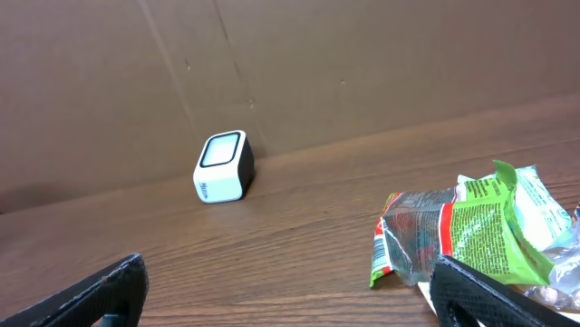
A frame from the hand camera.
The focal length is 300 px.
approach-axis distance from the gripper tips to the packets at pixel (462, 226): 13.2 cm
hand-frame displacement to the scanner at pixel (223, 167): left: 11.5 cm; down: 15.1 cm; forward: 39.1 cm
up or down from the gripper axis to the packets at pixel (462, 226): down
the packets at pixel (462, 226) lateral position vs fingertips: right: 14.8 cm
